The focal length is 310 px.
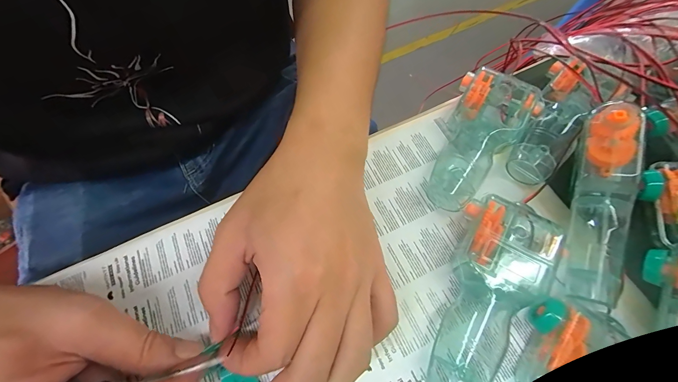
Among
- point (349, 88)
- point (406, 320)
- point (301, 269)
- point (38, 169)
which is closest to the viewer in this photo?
point (301, 269)

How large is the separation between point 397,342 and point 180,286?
141mm

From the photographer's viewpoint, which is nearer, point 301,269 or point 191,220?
point 301,269

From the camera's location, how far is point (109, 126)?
28.5cm

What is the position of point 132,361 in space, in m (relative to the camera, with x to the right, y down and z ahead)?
(-0.102, 0.084, 0.152)

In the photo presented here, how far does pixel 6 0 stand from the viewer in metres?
0.24

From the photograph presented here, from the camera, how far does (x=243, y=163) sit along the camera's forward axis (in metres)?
0.35

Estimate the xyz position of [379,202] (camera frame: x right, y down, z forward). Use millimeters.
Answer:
(30, 9, 224)

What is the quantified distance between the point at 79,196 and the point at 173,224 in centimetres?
16.4

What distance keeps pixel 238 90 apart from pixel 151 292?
0.765ft

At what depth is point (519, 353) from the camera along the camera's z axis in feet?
0.60

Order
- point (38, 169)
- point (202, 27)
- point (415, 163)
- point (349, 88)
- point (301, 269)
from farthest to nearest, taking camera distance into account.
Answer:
1. point (202, 27)
2. point (38, 169)
3. point (415, 163)
4. point (349, 88)
5. point (301, 269)

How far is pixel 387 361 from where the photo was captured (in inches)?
7.13

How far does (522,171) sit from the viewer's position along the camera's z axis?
21.7 cm

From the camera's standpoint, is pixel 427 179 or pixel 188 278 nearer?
pixel 188 278

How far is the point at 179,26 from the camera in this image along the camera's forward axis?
1.051 ft

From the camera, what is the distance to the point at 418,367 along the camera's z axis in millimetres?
179

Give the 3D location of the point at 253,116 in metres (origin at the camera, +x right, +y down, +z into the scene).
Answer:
(-0.098, -0.085, 0.353)

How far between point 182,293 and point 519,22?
1.37 meters

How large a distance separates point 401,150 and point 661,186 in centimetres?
16.6

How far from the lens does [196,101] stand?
0.34 metres

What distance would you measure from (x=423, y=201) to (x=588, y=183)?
101 mm
